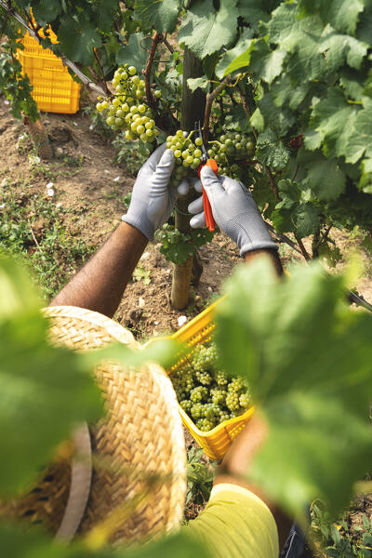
What's the biggest dimension of the pair of pruning shears? Roughly is fine. Reply in plain English.
Answer: Probably 20 cm.
The gray gardening glove located at (x=152, y=193) is how far from the camera? Roughly is fine. Reply in plain English.
Answer: Roughly 95 cm from the viewpoint.
